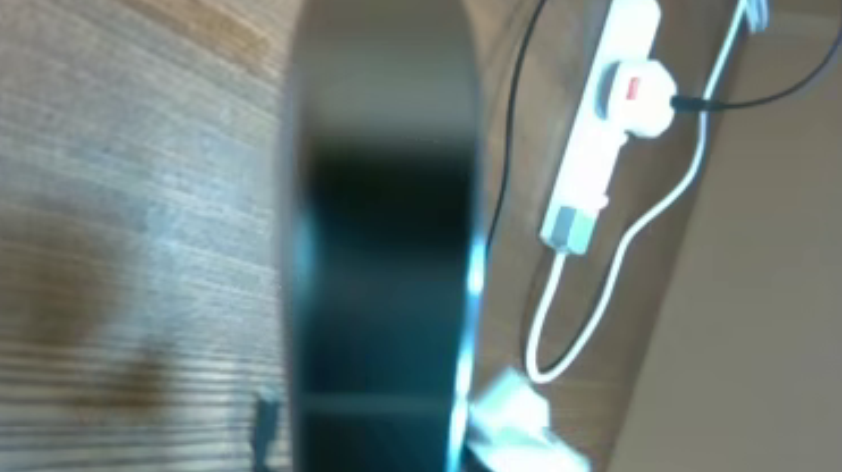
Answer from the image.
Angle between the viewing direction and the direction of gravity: 58 degrees
